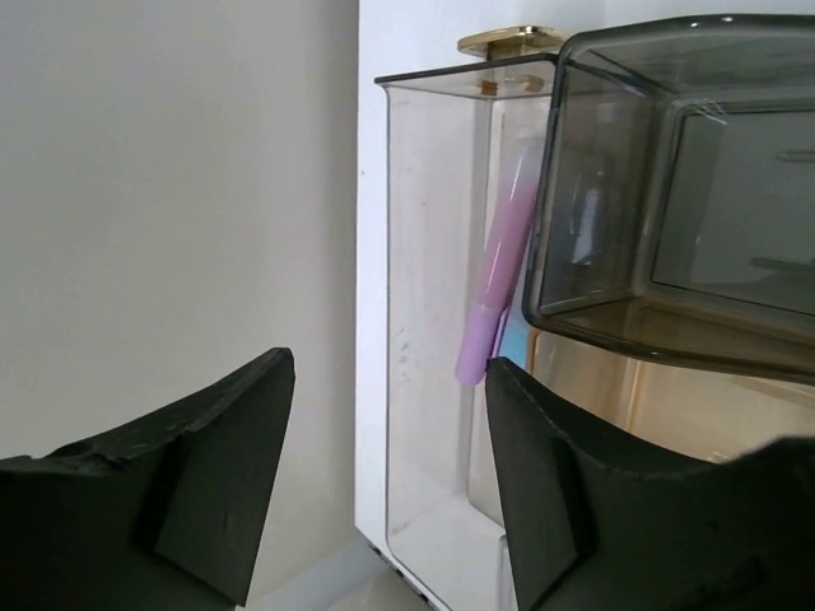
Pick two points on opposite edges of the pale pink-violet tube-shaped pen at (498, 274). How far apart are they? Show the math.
Physical size ≈ 11.6 cm
Endpoints: (473, 385), (529, 138)
Size in the image = √((529 − 473)² + (385 − 138)²) = 253 px
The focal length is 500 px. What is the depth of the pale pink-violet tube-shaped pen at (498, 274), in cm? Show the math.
Depth = focal length × physical size ÷ size in the image = 500 × 11.6 ÷ 253 = 22.9 cm
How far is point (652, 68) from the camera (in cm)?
14.6
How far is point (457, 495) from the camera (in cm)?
29.0
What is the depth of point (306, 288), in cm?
34.2
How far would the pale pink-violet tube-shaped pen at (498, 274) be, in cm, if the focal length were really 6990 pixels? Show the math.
Depth = focal length × physical size ÷ size in the image = 6990 × 11.6 ÷ 253 = 320.5 cm
